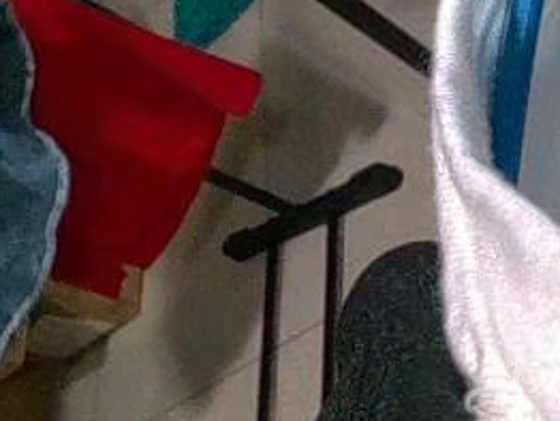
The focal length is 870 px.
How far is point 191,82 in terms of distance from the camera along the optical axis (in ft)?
3.276

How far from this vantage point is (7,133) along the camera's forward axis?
3.017 feet

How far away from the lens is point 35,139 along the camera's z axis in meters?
0.935

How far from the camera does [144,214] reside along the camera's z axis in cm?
110.7

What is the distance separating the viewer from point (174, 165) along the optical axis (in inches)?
42.29

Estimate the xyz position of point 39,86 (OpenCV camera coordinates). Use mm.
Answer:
(-251, -131, 970)

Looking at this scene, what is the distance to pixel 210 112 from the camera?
104.3 centimetres

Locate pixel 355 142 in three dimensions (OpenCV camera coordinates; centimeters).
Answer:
(11.7, -10.2, 130.4)

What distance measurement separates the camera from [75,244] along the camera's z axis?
1115mm

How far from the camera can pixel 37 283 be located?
0.971 m

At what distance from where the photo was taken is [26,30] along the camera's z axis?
92.8 cm
